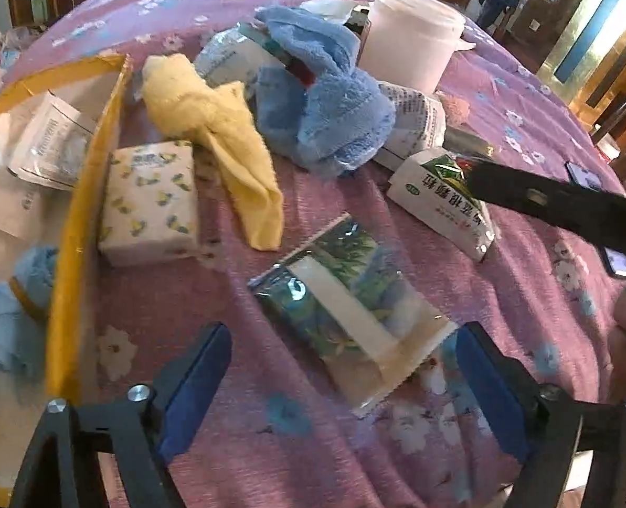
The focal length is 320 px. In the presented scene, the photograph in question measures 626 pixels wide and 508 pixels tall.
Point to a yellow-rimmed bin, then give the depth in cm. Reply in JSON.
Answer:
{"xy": [84, 198], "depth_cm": 12.5}

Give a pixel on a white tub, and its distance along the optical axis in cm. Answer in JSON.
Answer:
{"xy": [412, 36], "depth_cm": 20.2}

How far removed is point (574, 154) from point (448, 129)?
0.257 metres

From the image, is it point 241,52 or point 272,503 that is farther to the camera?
point 241,52

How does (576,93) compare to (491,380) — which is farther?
(576,93)

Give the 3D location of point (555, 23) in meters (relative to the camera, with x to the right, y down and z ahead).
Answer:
(2.426, -2.354, 1.933)

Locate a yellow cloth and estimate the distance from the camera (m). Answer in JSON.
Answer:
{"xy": [231, 146], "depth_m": 0.182}

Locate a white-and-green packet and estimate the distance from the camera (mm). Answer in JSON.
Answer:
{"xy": [443, 198], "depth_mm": 195}

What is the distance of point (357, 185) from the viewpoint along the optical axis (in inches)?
8.33

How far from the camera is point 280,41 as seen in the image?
196 millimetres

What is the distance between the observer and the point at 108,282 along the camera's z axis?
149mm

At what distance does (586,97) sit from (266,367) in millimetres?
2443

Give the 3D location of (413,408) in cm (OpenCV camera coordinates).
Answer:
(4.6, 7.4, 13.6)

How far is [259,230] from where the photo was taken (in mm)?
176

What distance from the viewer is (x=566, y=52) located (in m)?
1.335

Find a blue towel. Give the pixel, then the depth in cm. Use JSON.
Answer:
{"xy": [325, 104], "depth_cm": 18.4}

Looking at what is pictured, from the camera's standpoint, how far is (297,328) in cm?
14.5

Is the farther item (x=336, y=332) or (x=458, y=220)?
(x=458, y=220)

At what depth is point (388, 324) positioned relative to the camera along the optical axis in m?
0.147

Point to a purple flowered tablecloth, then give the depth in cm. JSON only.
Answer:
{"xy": [530, 136], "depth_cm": 31.4}

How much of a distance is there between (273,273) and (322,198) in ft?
0.209

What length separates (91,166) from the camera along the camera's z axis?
5.25 inches

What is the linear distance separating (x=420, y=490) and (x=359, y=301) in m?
0.100
